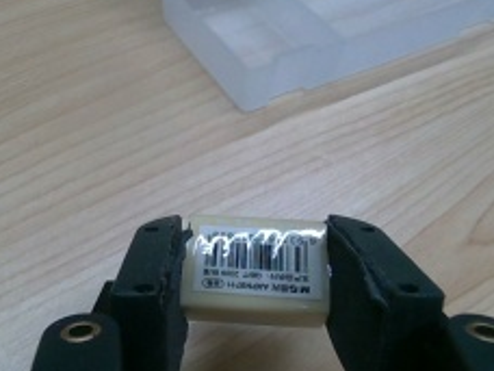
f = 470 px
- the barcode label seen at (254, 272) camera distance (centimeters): 8.8
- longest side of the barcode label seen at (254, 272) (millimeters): 25
